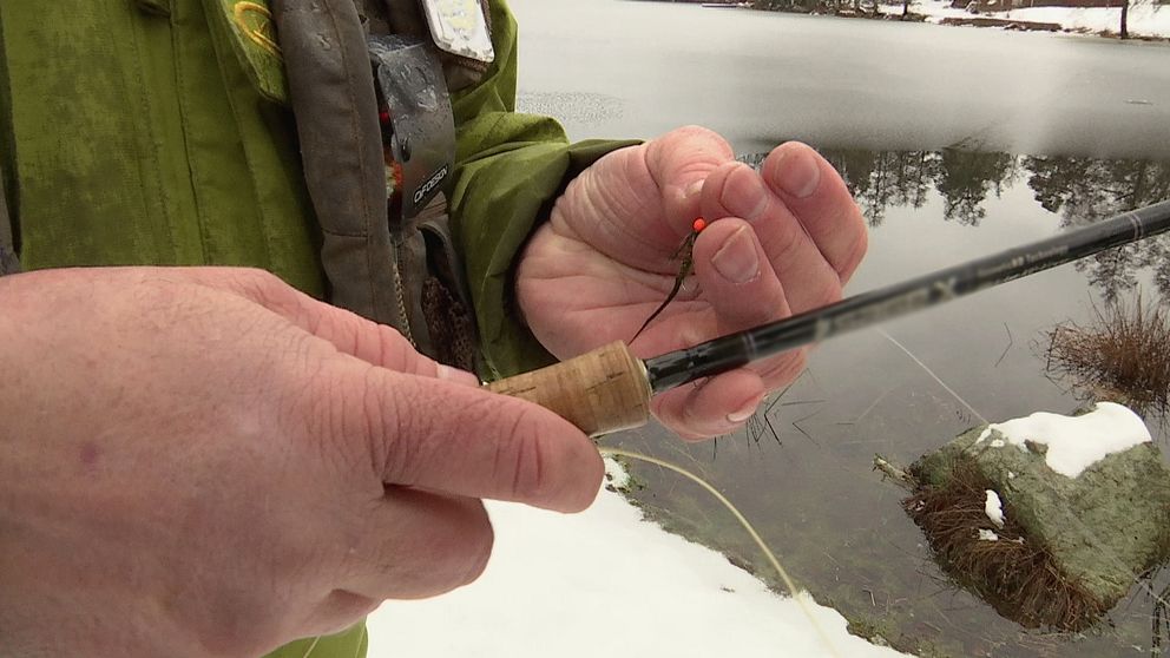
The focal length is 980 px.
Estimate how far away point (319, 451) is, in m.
0.26
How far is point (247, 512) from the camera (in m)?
0.25
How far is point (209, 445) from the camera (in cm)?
25.1
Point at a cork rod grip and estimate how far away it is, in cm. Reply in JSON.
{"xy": [589, 389], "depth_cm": 30.2}
